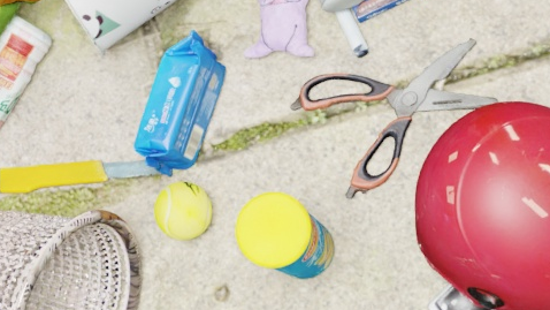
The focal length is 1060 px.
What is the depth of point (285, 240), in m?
1.038
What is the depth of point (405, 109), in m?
1.155
